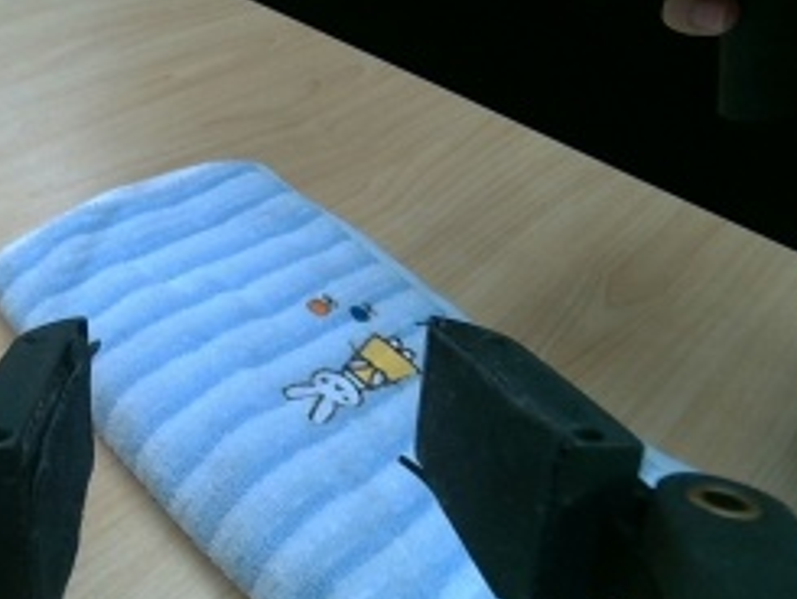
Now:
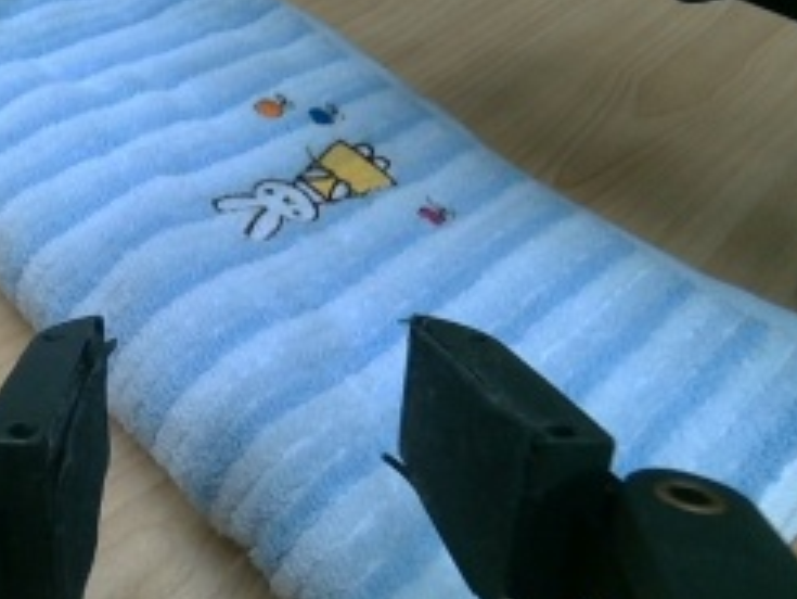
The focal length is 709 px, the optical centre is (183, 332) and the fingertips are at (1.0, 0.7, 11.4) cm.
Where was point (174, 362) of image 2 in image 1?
[267, 527]
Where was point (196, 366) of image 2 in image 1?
[285, 530]
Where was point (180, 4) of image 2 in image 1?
[243, 214]
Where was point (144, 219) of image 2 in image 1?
[235, 407]
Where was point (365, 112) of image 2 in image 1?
[393, 309]
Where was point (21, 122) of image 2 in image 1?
[130, 320]
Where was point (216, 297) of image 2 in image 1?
[294, 474]
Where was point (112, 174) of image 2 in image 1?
[205, 366]
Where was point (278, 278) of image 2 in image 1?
[337, 456]
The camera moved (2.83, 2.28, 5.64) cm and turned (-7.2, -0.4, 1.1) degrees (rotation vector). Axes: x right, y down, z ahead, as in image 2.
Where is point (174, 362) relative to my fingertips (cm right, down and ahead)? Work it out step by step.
Same point in image 1: (267, 527)
Lens distortion: small
Without the rotation = (267, 527) rotated by (7.2, 0.4, -1.1) degrees = (273, 432)
Disparity in x = 273 - 174 = 99 px
Pixels from centre = 273 - 183 = 90 px
Depth = (focal length * move right - pixels from centre * move ahead) / disparity = (709 * 2.83 - 90 * 5.64) / 99 = (2006.47 - 507.6) / 99 = 1498.87 / 99 = 15.1 cm
Right of the camera = (x - centre x) * depth / focal length = (174 - 183) * 15.1 / 709 = -0.2 cm
Down from the camera = (y - centre y) * depth / focal length = (362 - 332) * 15.1 / 709 = 0.6 cm
From the fingertips = (right, down, depth) - fingertips = (-0.2, 0.6, 15.1) - (1.0, 0.7, 11.4) = (-1.2, -0.1, 3.7) cm
Would the fingertips close on that exact spot? no
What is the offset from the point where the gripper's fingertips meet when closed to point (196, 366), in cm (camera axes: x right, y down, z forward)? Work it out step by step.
Same point in image 1: (285, 530)
Lens distortion: small
Without the rotation = (285, 530) rotated by (7.2, 0.4, -1.1) degrees = (290, 435)
Disparity in x = 290 - 196 = 94 px
Pixels from centre = 290 - 183 = 107 px
Depth = (focal length * move right - pixels from centre * move ahead) / disparity = (709 * 2.83 - 107 * 5.64) / 94 = (2006.47 - 603.48) / 94 = 1402.99 / 94 = 14.9 cm
Right of the camera = (x - centre x) * depth / focal length = (196 - 183) * 14.9 / 709 = 0.3 cm
Down from the camera = (y - centre y) * depth / focal length = (366 - 332) * 14.9 / 709 = 0.7 cm
From the fingertips = (right, down, depth) - fingertips = (0.3, 0.7, 14.9) - (1.0, 0.7, 11.4) = (-0.7, 0.0, 3.5) cm
Would the fingertips close on that exact spot? no
